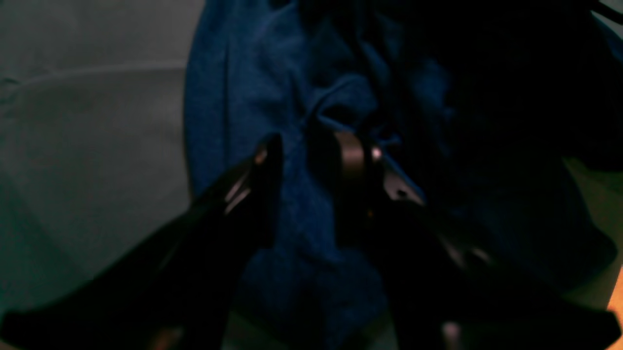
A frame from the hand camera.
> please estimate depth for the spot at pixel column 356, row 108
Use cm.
16.6
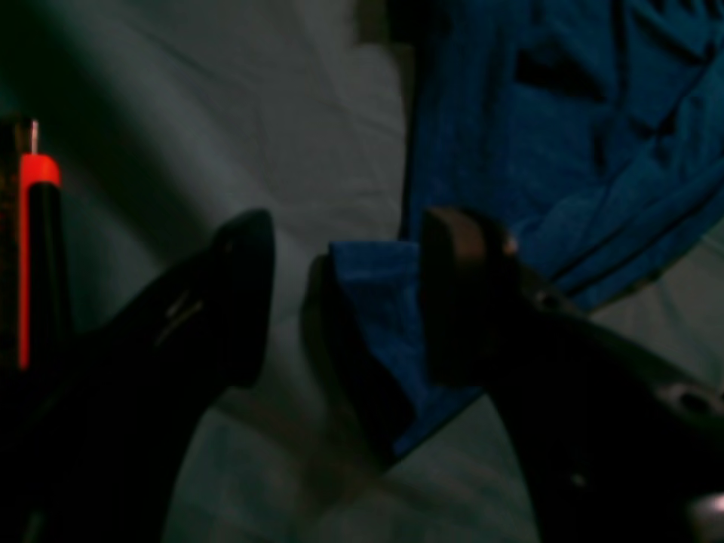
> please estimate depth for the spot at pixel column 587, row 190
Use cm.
25.8
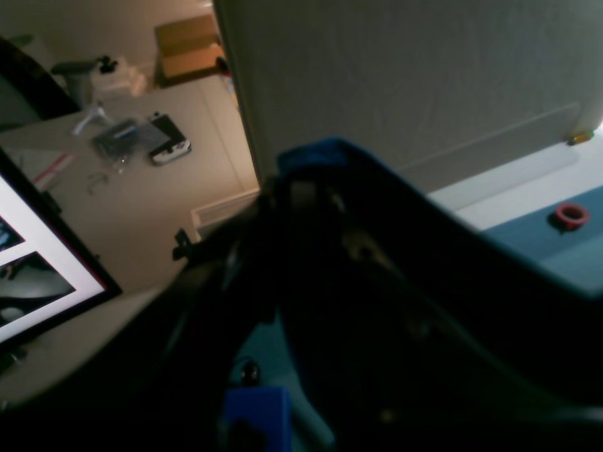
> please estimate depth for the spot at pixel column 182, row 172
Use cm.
81.2
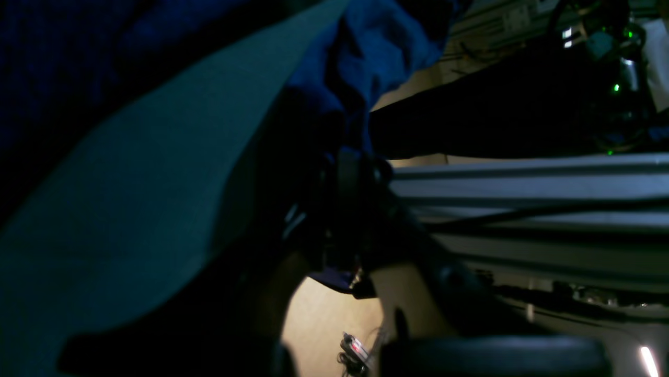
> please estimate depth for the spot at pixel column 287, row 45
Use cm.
12.4
